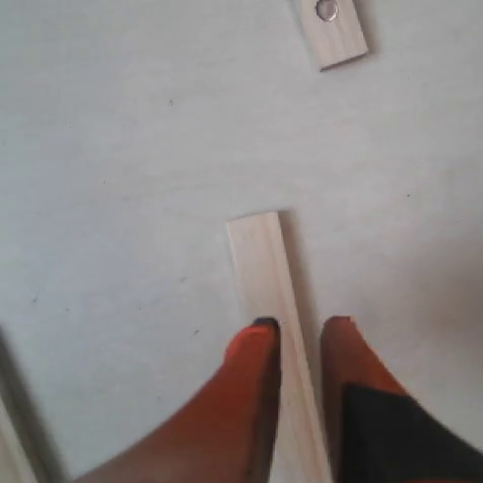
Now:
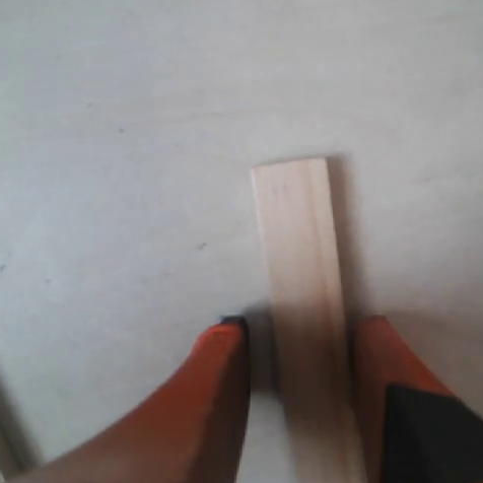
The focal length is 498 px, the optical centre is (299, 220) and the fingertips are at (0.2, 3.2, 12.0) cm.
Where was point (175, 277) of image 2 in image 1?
[163, 302]
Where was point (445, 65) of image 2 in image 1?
[350, 150]
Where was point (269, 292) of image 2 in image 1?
[244, 309]
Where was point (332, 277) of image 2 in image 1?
[285, 294]
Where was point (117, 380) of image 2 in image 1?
[119, 383]
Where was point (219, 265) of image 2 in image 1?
[197, 292]
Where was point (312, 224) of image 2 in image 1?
[271, 258]
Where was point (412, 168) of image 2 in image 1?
[334, 218]
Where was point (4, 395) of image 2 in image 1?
[30, 399]
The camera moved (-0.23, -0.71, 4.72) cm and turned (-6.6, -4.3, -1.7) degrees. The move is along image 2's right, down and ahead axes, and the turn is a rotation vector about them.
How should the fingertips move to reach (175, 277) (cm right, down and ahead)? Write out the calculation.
In image 1: (163, 302)
Lens distortion: small
With the camera's turn undone = (163, 302) rotated by (6.6, 4.3, 1.7) degrees = (202, 240)
Disparity in y = 240 - 277 = -37 px
Pixels from centre = 240 - 220 = 20 px
Depth = (focal length × move down - pixels from centre × move ahead) / disparity = (498 × (-0.71) - 20 × 4.72) / (-37) = (-353.58 - 94.4) / (-37) = -447.98 / (-37) = 12.1 cm
Right of the camera = (x - centre x) × depth / focal length = (175 - 299) × 12.1 / 498 = -3.0 cm
Down from the camera = (y - centre y) × depth / focal length = (277 - 220) × 12.1 / 498 = 1.4 cm
From the fingertips = (right, down, depth) - fingertips = (-3.0, 1.4, 12.1) - (0.2, 3.2, 12.0) = (-3.2, -1.8, 0.1) cm
Between the fingers? maybe
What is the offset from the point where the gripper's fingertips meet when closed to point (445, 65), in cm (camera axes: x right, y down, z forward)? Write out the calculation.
In image 1: (350, 150)
Lens distortion: small
With the camera's turn undone = (350, 150) rotated by (6.6, 4.3, 1.7) degrees = (393, 91)
Disparity in x = 393 - 445 = -52 px
Pixels from centre = 393 - 299 = 94 px
Depth = (focal length × move right - pixels from centre × move ahead) / disparity = (498 × (-0.23) - 94 × 4.72) / (-52) = (-114.54 - 443.68) / (-52) = -558.22 / (-52) = 10.7 cm
Right of the camera = (x - centre x) × depth / focal length = (445 - 299) × 10.7 / 498 = 3.1 cm
Down from the camera = (y - centre y) × depth / focal length = (65 - 220) × 10.7 / 498 = -3.3 cm
From the fingertips = (right, down, depth) - fingertips = (3.1, -3.3, 10.7) - (0.2, 3.2, 12.0) = (2.9, -6.5, -1.3) cm
Between the fingers? no
